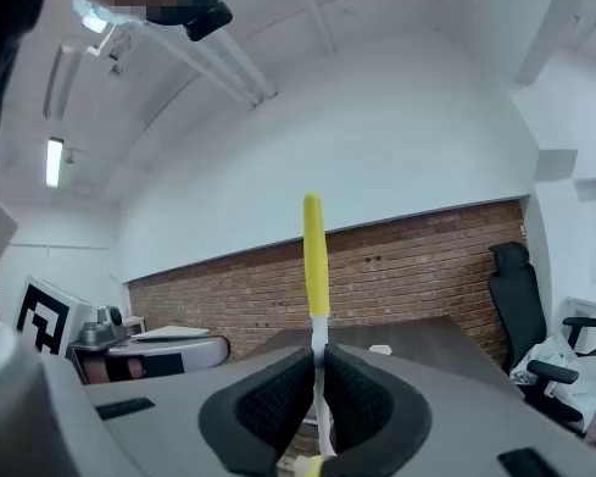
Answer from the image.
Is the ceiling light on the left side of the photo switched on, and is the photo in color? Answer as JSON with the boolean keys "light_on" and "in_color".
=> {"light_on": true, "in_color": true}
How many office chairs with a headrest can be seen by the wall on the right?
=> One chair
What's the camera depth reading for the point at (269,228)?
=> I'd estimate 4.3 feet.
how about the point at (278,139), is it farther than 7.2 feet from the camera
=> no
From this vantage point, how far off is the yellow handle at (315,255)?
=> Estimated at 0.4 feet.
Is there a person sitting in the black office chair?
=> No, nobody is sitting there.
